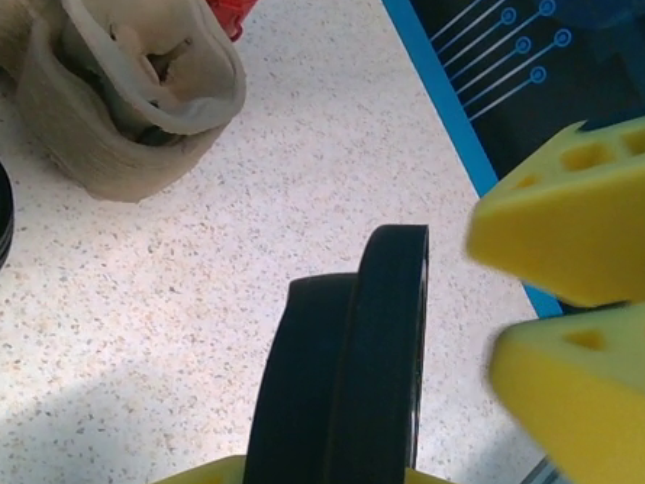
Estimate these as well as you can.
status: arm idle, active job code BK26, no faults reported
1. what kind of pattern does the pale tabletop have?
small brownish and grey speckles
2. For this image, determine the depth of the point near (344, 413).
0.062 metres
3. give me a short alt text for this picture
a close-up of yellow gripper parts and a dark object over a speckled pale surface with a beige item nearby.
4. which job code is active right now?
the active job code is BK26.
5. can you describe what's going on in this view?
a speckled, pale surface holds a folded beige item at the upper left, with a bit of something red beside it and a black rounded edge at the left. a dark, flat-sided object stands up in the lower middle, and chunky yellow gripper parts come in from the right. behind them is a black mat or panel with a blue border and circuit-like lines.
